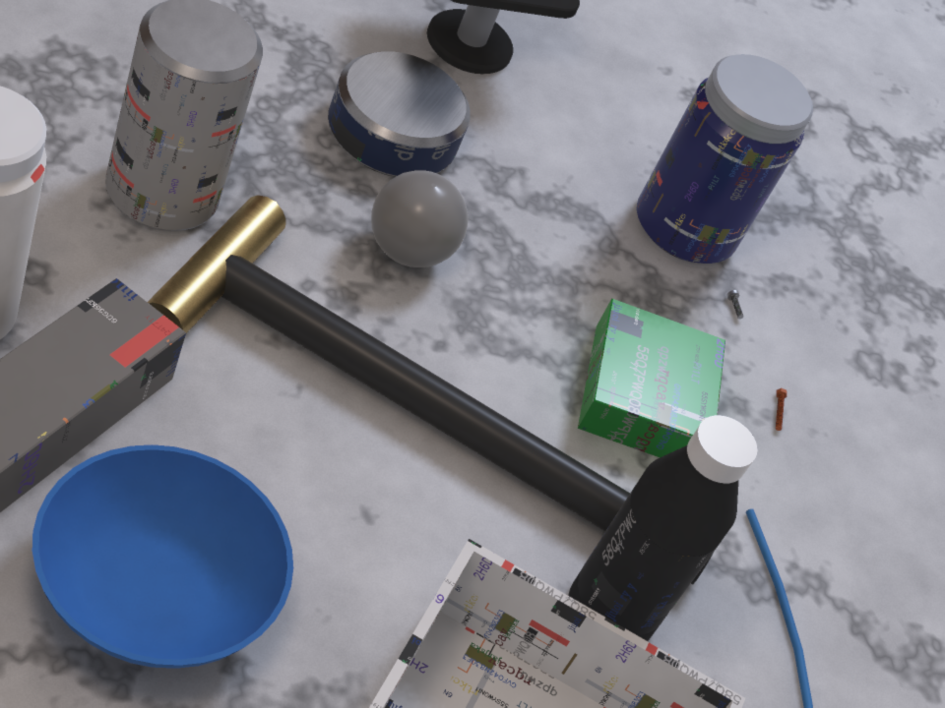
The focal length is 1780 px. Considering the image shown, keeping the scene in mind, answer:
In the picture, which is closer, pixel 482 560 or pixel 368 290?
pixel 482 560

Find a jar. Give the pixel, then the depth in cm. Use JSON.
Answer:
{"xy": [724, 158], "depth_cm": 106.8}

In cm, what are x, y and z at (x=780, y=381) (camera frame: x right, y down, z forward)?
(18.9, 1.7, 109.2)

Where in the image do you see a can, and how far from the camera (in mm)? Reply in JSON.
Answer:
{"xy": [398, 113], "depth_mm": 1087}

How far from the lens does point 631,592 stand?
88.7 cm

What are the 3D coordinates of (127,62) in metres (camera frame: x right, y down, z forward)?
(-0.212, -0.179, 1.094)

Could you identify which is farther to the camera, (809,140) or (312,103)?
(809,140)

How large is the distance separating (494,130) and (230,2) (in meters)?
0.191

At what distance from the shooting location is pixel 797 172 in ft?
4.048

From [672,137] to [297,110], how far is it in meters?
0.234

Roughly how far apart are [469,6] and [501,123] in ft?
0.275

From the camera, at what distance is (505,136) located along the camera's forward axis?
116.1 centimetres

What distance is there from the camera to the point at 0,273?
87.5 centimetres

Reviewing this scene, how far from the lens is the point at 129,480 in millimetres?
872

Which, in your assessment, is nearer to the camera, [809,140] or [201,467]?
[201,467]

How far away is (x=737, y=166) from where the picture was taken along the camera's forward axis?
106.9 centimetres

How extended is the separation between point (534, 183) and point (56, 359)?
0.374 meters

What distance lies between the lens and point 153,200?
0.990 m

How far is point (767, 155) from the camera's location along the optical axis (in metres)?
1.063
